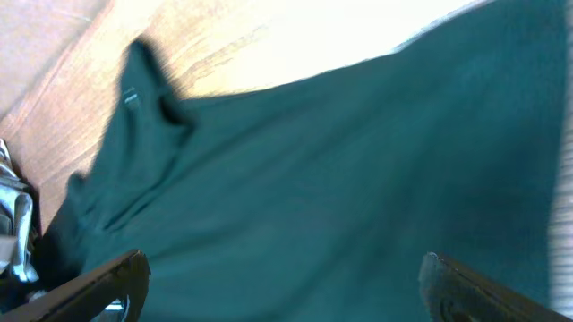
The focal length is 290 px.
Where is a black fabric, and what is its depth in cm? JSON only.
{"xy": [285, 190], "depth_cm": 28.1}
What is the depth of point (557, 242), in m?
0.189
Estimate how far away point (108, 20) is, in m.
0.393
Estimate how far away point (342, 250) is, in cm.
25.8
